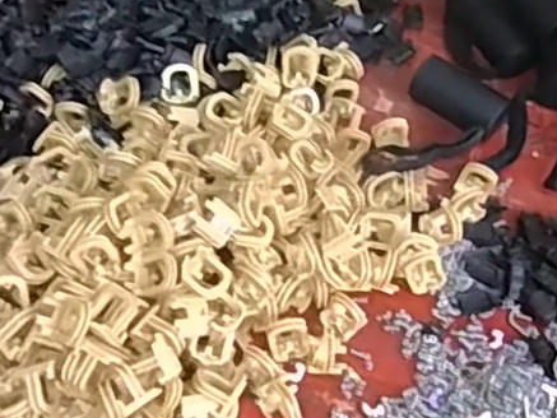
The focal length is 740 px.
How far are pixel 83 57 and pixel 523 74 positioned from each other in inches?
11.41

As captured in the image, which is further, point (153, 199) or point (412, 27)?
point (412, 27)

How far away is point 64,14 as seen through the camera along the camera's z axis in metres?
0.49

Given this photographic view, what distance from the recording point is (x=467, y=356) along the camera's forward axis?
40.2 cm

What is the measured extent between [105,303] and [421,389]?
0.556 ft

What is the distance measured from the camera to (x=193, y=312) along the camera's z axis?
1.188 ft

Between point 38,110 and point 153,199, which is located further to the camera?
point 38,110

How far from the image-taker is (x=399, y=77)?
1.685ft

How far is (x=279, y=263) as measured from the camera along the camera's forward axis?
0.41 meters

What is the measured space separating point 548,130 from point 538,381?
0.596 feet

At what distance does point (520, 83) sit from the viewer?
0.50 metres

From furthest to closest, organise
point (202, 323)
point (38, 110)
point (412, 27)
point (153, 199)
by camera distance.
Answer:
point (412, 27) > point (38, 110) > point (153, 199) > point (202, 323)

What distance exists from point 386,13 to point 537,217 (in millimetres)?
187

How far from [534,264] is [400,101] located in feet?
0.48

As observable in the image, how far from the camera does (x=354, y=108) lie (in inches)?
18.59

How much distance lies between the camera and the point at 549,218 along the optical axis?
0.45 metres

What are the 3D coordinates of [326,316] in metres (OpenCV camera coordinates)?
(0.027, 0.060, 0.411)

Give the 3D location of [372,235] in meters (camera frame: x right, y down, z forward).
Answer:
(0.055, 0.015, 0.436)

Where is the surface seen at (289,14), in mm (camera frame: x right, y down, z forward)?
(8, -127, 487)

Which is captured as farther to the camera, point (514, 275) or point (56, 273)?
point (514, 275)

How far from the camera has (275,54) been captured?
18.74 inches

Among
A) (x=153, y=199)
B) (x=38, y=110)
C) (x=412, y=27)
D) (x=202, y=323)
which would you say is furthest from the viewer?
(x=412, y=27)

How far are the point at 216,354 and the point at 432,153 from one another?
188 millimetres
